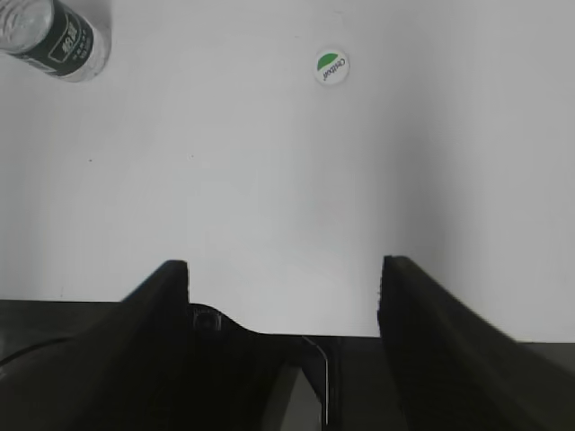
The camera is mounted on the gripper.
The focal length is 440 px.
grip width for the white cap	3.0 centimetres.
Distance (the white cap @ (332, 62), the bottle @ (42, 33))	22.9 centimetres.
